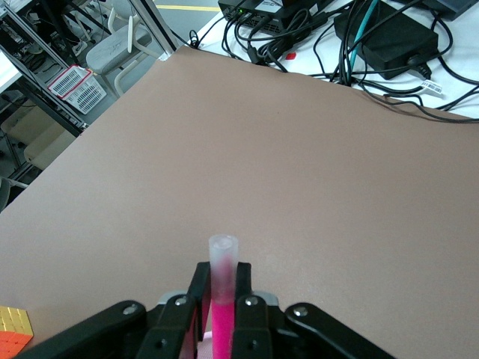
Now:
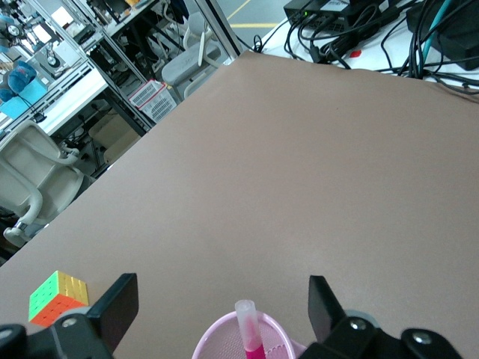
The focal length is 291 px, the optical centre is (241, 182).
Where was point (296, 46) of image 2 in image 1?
[233, 44]
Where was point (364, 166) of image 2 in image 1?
[306, 171]
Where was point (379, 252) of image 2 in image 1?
[324, 253]
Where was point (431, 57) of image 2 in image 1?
[357, 65]
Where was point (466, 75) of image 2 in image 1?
[385, 83]
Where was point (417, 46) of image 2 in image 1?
[345, 55]
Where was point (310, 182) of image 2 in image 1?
[258, 187]
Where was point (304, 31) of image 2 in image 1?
[240, 28]
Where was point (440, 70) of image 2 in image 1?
[365, 78]
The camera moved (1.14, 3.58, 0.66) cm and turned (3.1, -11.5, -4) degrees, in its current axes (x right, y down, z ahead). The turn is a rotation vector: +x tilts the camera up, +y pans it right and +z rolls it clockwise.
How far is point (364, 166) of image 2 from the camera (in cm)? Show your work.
Match in image 1: (306, 171)
Lens distortion: small
With the camera's turn undone = (306, 171) rotated by (-3.1, 11.5, 4) degrees = (371, 194)
Disparity in y = 194 - 166 = 28 px
Pixels from centre = 194 - 182 = 12 px
Depth = (focal length * move down - pixels from centre * move ahead) / disparity = (291 * 3.58 - 12 * 0.66) / 28 = (1041.78 - 7.92) / 28 = 1033.86 / 28 = 36.9 cm
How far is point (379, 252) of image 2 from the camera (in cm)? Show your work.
Match in image 1: (324, 253)
Lens distortion: small
With the camera's turn undone = (324, 253) rotated by (-3.1, 11.5, 4) degrees = (387, 285)
Disparity in y = 285 - 252 = 33 px
Pixels from centre = 285 - 182 = 103 px
Depth = (focal length * move down - pixels from centre * move ahead) / disparity = (291 * 3.58 - 103 * 0.66) / 33 = (1041.78 - 67.98) / 33 = 973.8 / 33 = 29.5 cm
